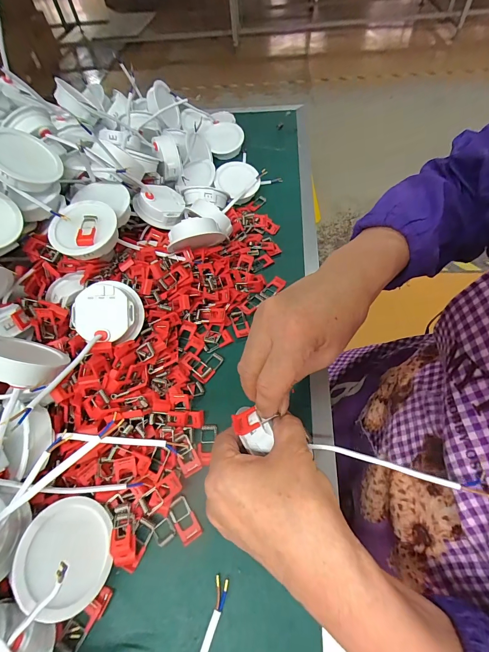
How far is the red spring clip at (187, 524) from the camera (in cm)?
26.8
